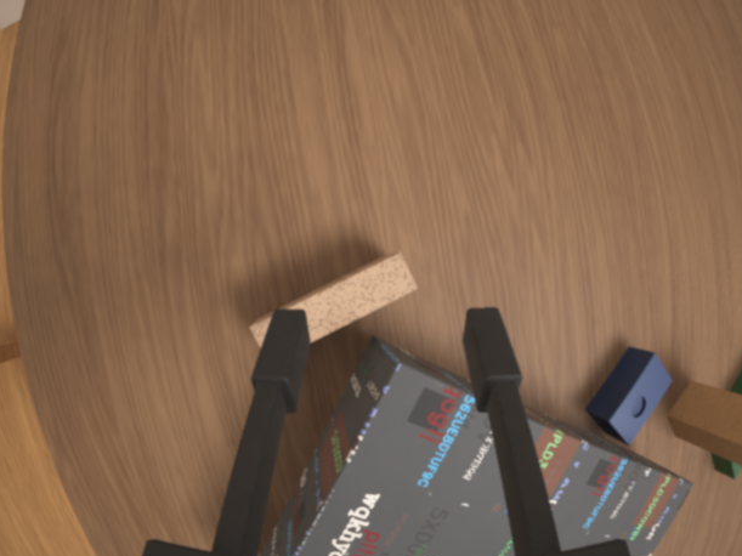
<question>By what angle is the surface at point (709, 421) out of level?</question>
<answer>approx. 90°</answer>
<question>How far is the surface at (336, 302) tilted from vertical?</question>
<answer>approx. 90°</answer>
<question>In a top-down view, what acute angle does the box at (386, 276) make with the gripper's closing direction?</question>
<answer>approx. 26°</answer>
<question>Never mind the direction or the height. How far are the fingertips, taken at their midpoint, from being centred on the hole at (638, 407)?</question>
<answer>approx. 22 cm</answer>
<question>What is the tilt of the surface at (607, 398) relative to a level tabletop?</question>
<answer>approx. 90°</answer>
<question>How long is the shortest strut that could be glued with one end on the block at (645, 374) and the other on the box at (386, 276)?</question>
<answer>approx. 17 cm</answer>
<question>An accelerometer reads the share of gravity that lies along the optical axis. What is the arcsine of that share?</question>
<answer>approx. 82°</answer>
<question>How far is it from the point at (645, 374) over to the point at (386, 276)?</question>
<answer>approx. 20 cm</answer>
